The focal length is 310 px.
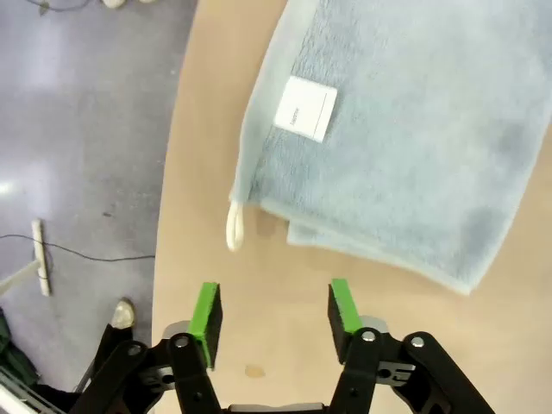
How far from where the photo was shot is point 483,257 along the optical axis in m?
0.194

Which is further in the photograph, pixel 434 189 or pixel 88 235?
pixel 88 235

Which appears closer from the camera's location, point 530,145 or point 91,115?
point 530,145

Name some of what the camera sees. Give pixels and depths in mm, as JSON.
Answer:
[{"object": "towel", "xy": [404, 146], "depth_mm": 180}]

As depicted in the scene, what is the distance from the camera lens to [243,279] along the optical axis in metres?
0.227

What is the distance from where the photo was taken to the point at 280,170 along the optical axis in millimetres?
197

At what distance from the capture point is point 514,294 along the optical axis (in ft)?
0.654

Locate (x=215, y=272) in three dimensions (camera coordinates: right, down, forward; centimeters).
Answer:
(-4.5, 4.5, 22.9)

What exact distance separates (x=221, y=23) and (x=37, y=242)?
1781 millimetres

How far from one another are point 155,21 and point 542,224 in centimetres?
127.8

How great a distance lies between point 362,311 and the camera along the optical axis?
0.222 meters

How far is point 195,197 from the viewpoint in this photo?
212mm

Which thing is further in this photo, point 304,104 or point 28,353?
point 28,353

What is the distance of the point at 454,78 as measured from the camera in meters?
0.161

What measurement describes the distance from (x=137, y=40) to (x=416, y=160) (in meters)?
1.222

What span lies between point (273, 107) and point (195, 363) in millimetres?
150

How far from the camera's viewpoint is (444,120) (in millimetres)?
170

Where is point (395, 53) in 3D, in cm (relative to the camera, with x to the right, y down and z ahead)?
(7.3, -9.6, 16.2)
